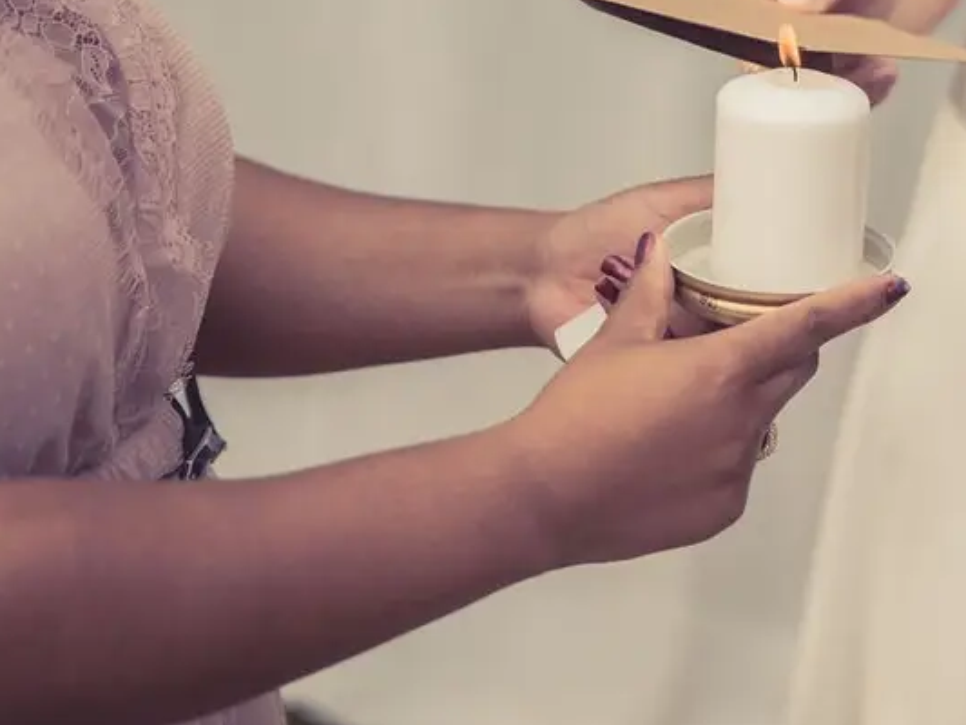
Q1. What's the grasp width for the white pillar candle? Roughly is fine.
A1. Approximately 6 cm.

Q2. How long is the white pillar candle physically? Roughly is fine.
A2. Approximately 9 cm.

